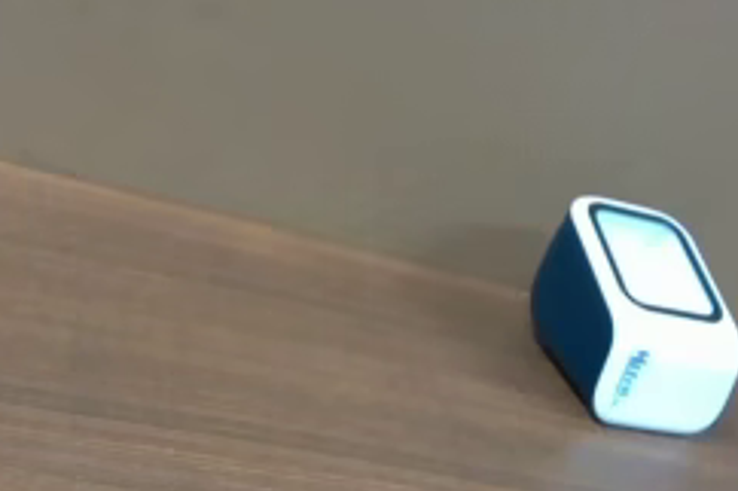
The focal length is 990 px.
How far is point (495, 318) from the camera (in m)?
0.62
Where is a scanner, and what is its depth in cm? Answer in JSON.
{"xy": [635, 315], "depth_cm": 52.4}
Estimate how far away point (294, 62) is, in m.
0.58
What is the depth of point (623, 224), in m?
0.58
